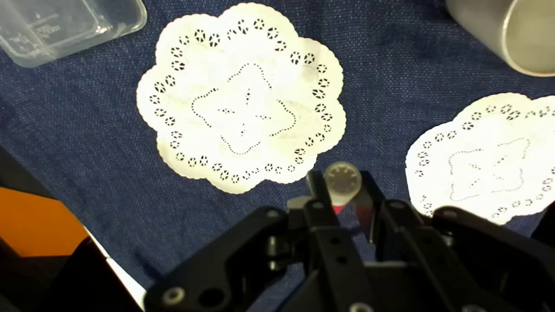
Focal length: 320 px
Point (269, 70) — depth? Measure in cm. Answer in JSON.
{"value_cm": 36.0}
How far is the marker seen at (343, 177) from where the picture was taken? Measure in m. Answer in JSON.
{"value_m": 0.158}
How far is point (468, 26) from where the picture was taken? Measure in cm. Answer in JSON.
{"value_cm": 27.8}
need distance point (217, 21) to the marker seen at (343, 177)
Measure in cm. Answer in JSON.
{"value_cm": 24.6}
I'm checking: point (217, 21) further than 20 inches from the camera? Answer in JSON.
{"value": false}
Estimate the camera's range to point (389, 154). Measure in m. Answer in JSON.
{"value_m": 0.434}
